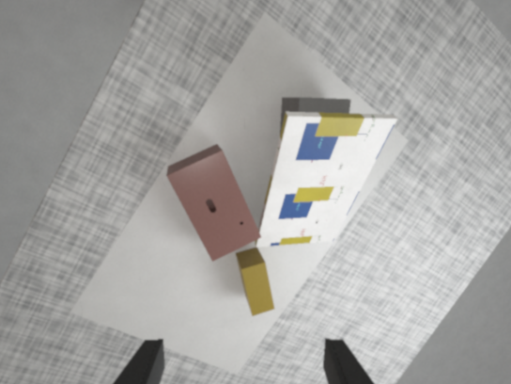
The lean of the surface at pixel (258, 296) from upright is 90 deg.
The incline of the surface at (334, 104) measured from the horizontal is 0 deg.
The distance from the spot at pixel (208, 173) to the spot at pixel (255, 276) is 159 mm.
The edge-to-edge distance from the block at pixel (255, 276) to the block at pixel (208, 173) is 33 mm.
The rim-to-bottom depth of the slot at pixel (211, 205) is 15 mm.
